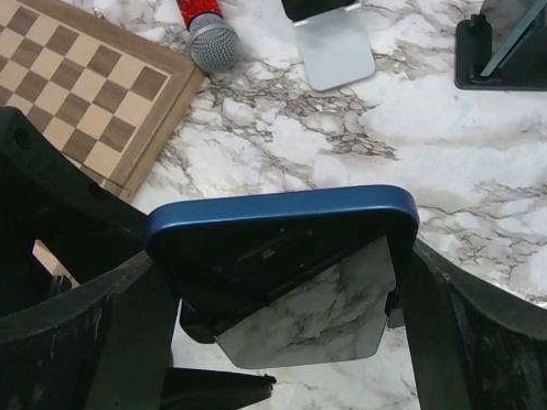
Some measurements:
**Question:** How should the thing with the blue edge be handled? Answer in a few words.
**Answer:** Grip gently and keep it steady.

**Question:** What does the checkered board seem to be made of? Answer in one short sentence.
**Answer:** It seems to be made of wood.

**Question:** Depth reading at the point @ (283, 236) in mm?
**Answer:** 112

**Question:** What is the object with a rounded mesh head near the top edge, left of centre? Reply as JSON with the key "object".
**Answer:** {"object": "microphone"}

